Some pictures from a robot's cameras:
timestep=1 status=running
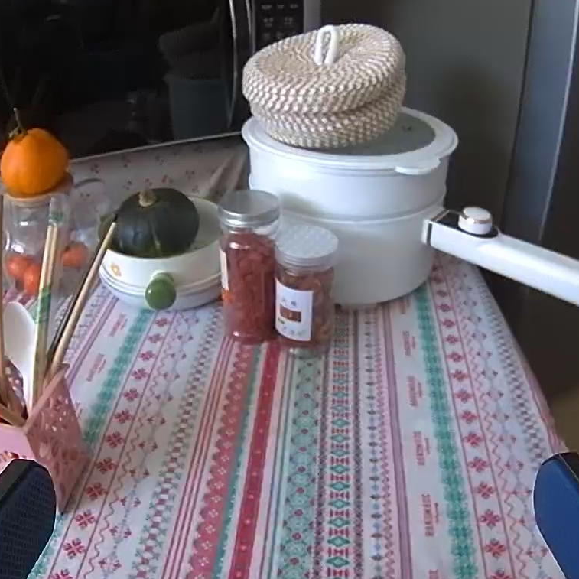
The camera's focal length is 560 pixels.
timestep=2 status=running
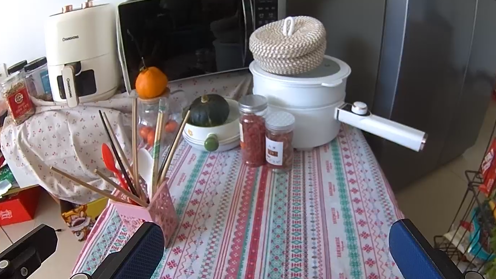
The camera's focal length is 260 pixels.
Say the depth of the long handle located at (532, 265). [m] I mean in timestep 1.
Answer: 0.528m
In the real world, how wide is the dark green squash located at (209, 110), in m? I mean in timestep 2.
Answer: 0.096m
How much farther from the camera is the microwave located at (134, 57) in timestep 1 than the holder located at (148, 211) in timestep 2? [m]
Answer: 0.322m
